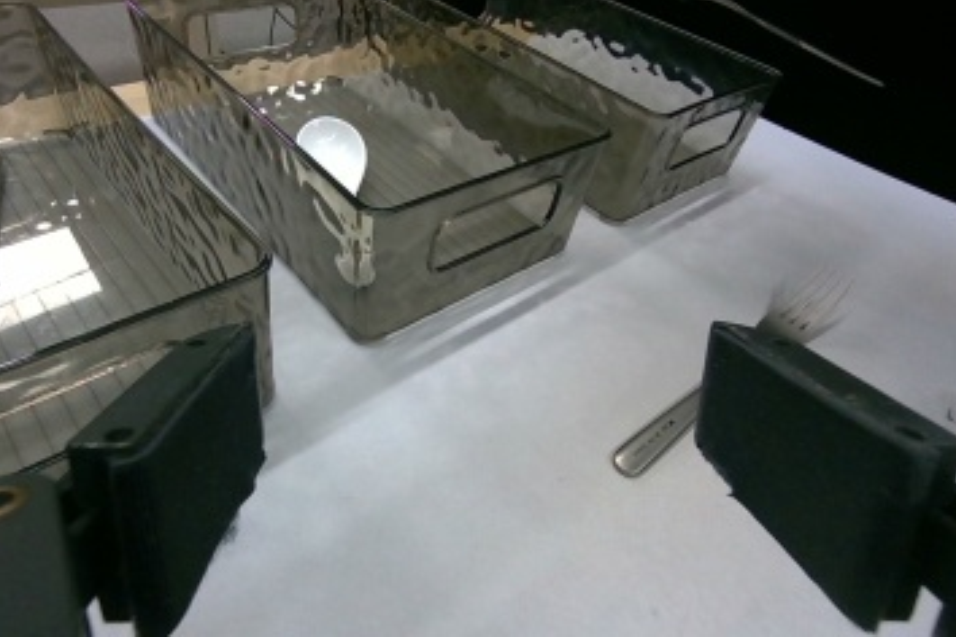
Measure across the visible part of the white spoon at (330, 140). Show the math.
True span ≈ 4.9 cm
Endpoints: (308, 119), (364, 171)
Apparent span = sqrt((364 - 308)^2 + (171 - 119)^2) = 76 px
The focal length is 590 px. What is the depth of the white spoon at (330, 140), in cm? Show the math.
Depth = focal length * true span / apparent span = 590 * 4.9 / 76 = 38.0 cm
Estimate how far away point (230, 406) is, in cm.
8.4
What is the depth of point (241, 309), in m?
0.194
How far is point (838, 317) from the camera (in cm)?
34.0
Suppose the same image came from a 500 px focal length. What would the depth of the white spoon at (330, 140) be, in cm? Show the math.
Depth = focal length * true span / apparent span = 500 * 4.9 / 76 = 32.2 cm
